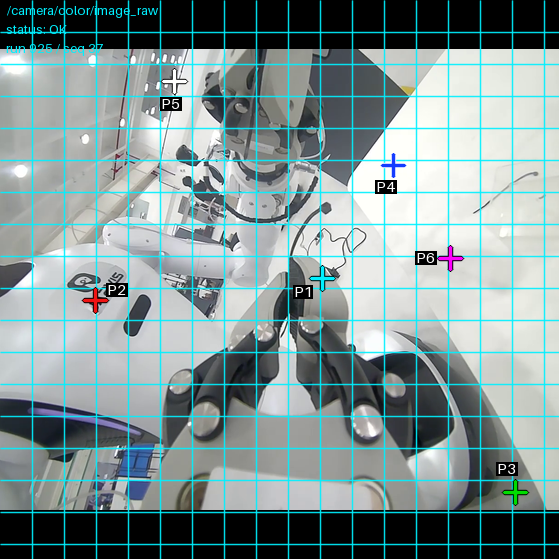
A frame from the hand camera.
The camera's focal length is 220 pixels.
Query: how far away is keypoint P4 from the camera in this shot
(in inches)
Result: 20.9
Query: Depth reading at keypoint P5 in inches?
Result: 176.8
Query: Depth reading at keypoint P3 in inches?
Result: 20.6
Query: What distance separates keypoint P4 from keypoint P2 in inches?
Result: 26.0
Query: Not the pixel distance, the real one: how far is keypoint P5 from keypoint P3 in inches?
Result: 275.7
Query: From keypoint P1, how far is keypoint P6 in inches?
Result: 14.1
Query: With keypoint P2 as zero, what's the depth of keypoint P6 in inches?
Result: 3.1
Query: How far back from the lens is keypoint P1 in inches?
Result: 4.1
